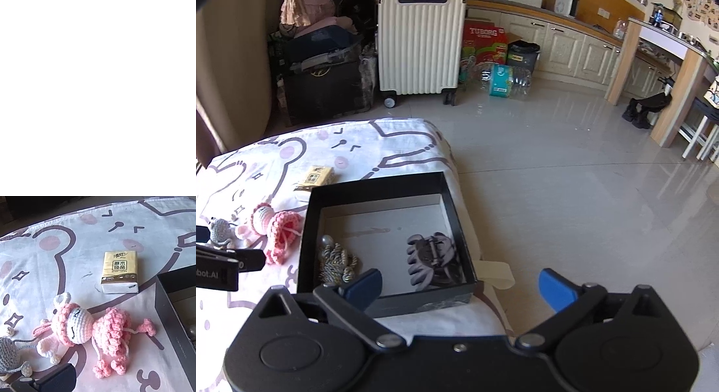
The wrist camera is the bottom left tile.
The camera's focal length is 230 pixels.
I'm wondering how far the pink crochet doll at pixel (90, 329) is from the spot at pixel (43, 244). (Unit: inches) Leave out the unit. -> 10.3
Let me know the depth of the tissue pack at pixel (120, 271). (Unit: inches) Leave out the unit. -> 13.6
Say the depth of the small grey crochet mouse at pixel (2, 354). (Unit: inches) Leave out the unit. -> 10.9
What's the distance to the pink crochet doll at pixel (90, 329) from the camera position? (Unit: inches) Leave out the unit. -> 11.3
